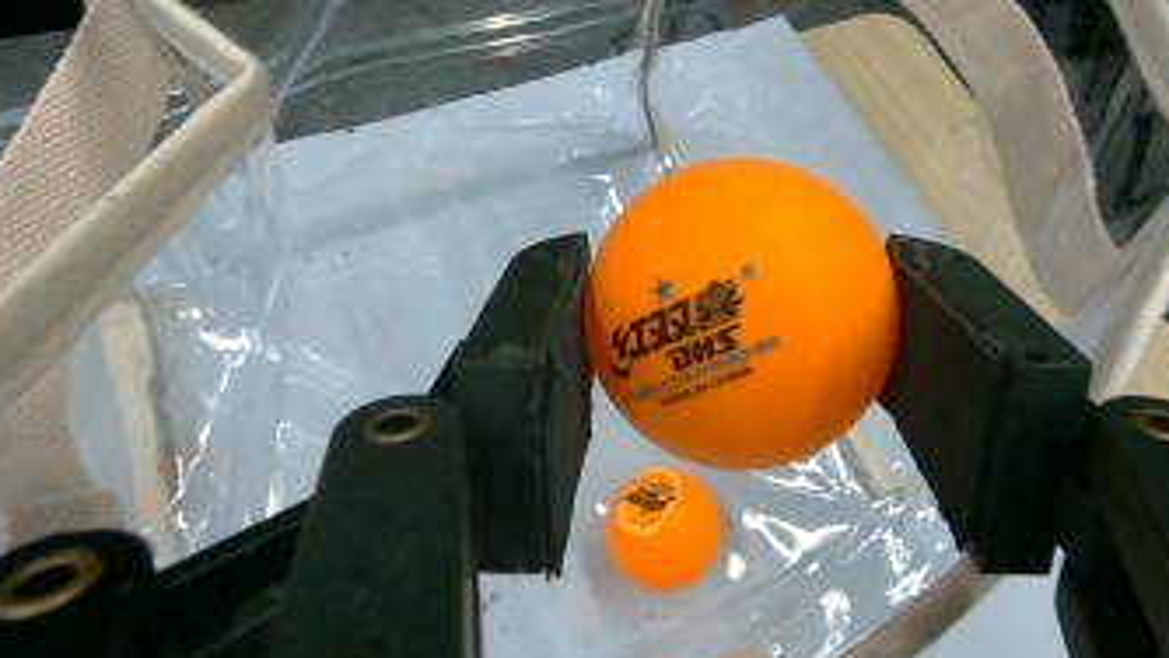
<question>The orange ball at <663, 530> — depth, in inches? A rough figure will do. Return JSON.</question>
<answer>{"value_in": 10}</answer>
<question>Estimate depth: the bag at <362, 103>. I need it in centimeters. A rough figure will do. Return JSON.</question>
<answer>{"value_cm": 36}</answer>
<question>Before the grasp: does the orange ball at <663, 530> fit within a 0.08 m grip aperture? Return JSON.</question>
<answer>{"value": true}</answer>
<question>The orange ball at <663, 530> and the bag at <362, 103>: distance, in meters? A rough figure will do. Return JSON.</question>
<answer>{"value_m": 0.25}</answer>
